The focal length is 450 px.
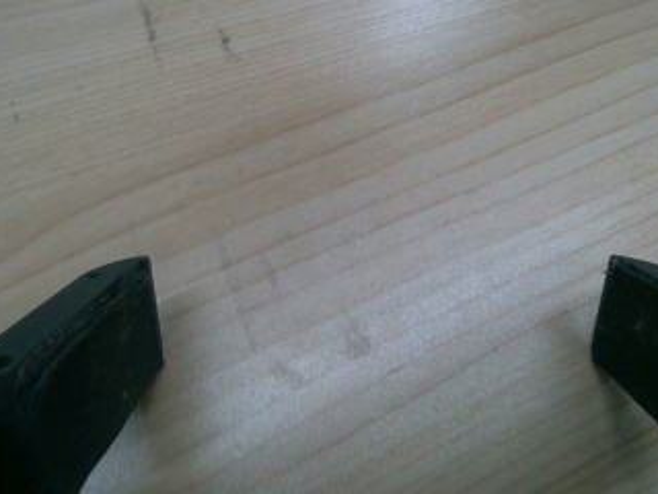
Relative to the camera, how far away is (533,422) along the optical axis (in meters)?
0.090

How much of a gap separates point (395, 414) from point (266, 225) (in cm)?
5.4

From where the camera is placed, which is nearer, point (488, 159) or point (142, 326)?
point (142, 326)

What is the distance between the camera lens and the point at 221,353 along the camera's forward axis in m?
0.098

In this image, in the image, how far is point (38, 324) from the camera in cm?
6.2

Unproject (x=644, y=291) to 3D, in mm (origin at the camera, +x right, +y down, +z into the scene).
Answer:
(52, 7, 73)

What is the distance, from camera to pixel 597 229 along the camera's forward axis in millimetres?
109

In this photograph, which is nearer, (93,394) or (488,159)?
(93,394)

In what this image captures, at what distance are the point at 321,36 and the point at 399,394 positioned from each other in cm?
11.1

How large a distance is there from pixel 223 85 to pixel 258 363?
0.083 metres

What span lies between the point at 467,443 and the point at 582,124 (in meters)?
0.093

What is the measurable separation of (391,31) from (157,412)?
0.128m

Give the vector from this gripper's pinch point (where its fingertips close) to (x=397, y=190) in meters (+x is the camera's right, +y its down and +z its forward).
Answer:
(0.008, -0.022, 0.002)

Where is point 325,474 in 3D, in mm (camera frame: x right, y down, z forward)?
(-1, 44, 87)

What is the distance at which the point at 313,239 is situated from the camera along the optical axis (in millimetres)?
110

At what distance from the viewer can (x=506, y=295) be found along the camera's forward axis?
10.2 centimetres

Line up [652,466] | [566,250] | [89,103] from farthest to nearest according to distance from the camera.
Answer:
[89,103] > [566,250] > [652,466]

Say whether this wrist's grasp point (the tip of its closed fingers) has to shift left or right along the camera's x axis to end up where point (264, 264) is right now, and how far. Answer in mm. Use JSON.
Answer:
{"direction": "left", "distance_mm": 25}

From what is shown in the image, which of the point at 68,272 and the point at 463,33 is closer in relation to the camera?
the point at 68,272

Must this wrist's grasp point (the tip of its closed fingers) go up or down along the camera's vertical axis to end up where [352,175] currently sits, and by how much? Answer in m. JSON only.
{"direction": "up", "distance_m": 0.026}

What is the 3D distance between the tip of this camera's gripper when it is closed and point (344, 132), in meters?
0.041

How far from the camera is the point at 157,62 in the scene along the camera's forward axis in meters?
0.137

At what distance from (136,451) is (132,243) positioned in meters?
0.048

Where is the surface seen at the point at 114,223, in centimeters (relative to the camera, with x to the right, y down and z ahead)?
(-5.5, -0.6, 11.3)

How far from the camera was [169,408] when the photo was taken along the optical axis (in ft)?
0.305

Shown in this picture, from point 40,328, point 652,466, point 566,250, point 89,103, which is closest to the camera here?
point 40,328

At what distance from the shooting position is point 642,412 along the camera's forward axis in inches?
3.56
